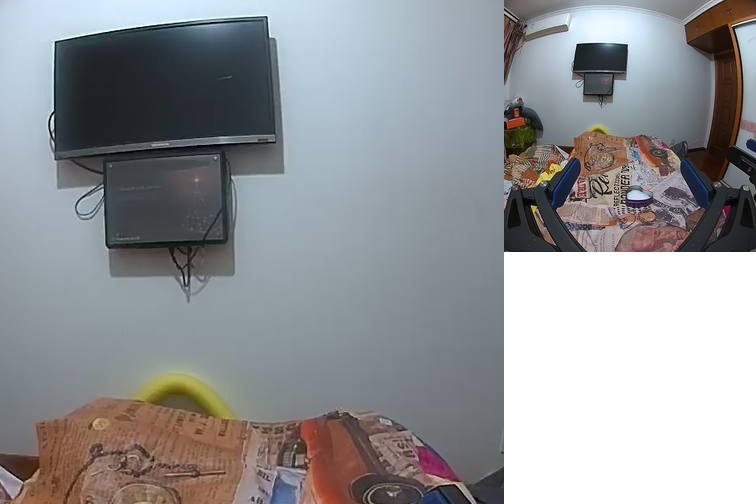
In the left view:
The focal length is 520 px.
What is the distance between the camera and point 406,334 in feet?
5.538

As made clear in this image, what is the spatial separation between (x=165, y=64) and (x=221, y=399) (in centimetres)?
114.1

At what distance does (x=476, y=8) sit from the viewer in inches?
65.85

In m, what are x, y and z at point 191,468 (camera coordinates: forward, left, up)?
(0.851, 0.102, -0.376)

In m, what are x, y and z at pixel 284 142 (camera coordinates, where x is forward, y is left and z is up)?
(1.697, -0.110, 0.364)

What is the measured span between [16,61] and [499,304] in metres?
1.941

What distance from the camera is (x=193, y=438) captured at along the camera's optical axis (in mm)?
990

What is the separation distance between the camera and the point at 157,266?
171.2 centimetres

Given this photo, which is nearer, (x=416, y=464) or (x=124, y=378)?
(x=416, y=464)

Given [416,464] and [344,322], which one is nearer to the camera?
[416,464]

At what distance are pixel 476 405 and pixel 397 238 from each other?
66.0cm

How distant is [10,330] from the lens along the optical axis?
172.6 cm

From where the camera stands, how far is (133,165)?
163.5 centimetres

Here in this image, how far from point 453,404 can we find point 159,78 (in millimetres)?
1487

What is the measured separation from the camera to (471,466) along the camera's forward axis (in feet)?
5.536

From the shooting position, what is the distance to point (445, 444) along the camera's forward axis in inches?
66.49

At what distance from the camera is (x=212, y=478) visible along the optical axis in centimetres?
82.6

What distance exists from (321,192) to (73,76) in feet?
3.017

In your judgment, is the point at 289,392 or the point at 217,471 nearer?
the point at 217,471

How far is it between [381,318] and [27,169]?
132.3cm

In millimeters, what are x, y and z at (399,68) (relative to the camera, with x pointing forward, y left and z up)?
(1684, -513, 646)
